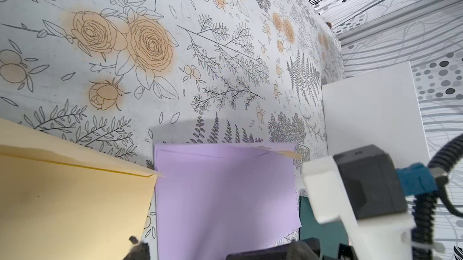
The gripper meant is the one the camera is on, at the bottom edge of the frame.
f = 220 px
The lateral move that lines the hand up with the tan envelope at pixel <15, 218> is 0.096 meters left.
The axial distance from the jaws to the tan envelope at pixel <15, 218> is 0.014 meters.
